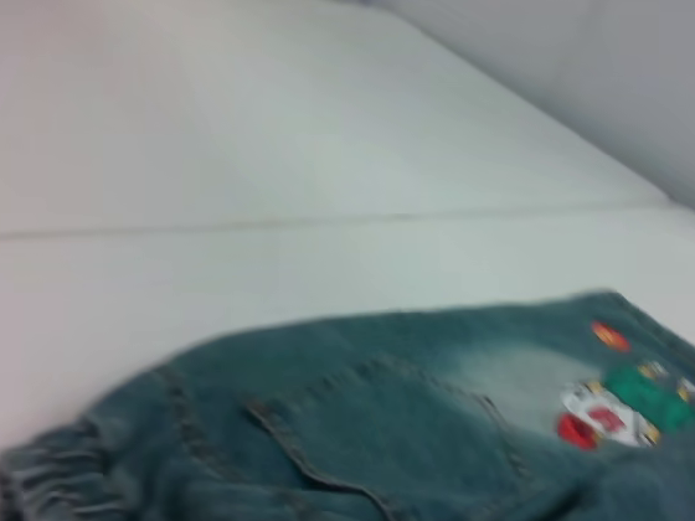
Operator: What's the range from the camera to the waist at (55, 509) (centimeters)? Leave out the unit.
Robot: 29
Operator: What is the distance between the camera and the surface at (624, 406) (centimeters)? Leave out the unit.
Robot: 51
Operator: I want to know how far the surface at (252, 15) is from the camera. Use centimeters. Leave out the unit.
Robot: 101
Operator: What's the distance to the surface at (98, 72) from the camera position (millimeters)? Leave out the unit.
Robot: 672
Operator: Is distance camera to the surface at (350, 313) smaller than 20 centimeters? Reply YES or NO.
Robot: NO
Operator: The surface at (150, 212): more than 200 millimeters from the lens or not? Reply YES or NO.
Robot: YES
